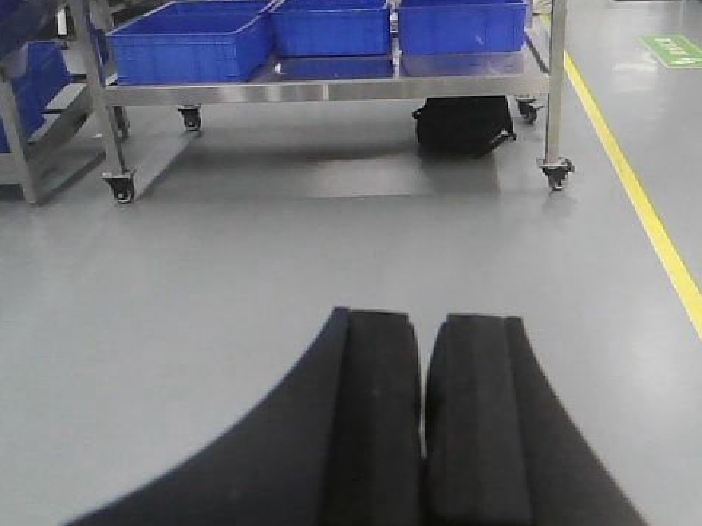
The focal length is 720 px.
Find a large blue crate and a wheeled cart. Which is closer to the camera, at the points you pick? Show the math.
Large blue crate: pixel (446, 21), depth ≈ 241.9 cm
Wheeled cart: pixel (530, 72), depth ≈ 219.4 cm
Comparison: 219.4 < 241.9
Answer: wheeled cart
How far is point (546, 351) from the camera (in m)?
1.58
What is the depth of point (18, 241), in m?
2.07
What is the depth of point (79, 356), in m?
1.59
